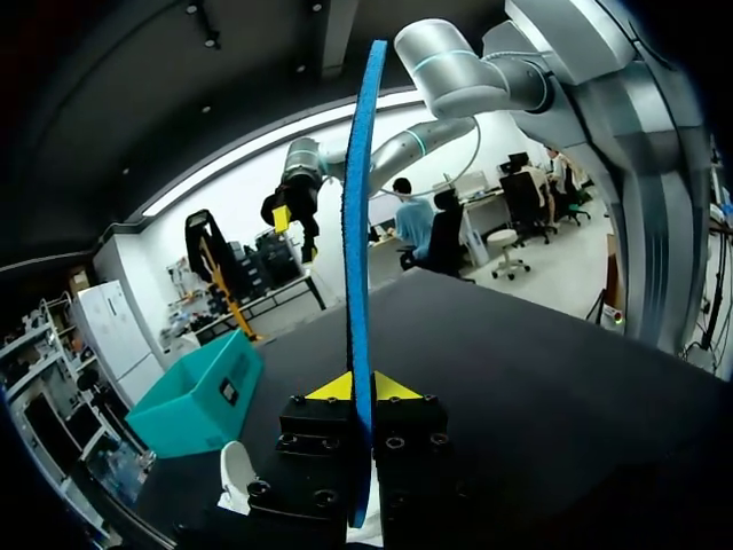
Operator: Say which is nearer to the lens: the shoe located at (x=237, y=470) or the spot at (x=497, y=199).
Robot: The shoe located at (x=237, y=470), by the look of it.
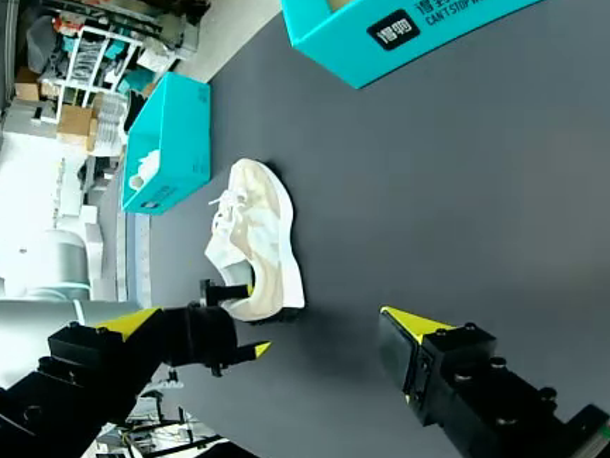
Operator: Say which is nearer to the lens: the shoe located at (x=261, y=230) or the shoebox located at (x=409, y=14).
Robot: The shoebox, by the look of it.
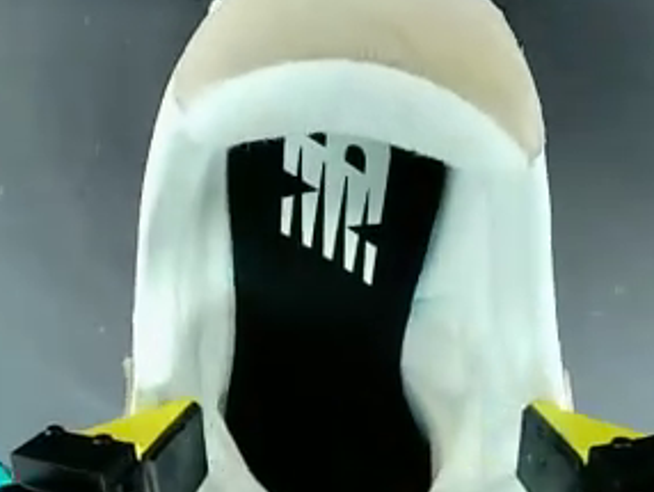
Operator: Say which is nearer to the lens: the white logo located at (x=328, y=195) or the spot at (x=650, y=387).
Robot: The white logo located at (x=328, y=195), by the look of it.
